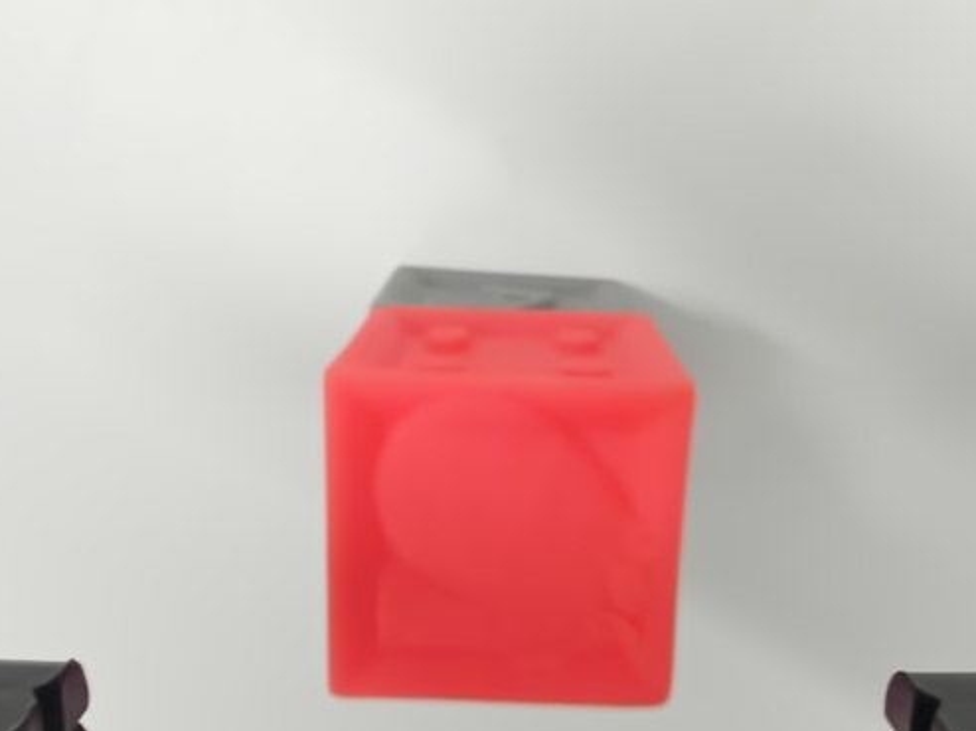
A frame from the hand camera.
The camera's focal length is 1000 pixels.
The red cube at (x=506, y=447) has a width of 5.4 centimetres.
